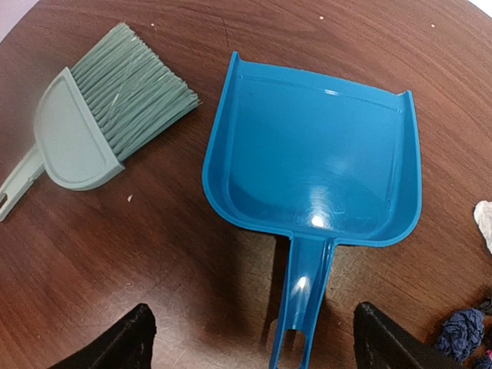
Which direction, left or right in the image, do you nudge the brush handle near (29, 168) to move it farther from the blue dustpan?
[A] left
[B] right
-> [A]
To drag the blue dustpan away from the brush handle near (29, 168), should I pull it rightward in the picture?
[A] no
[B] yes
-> [B]
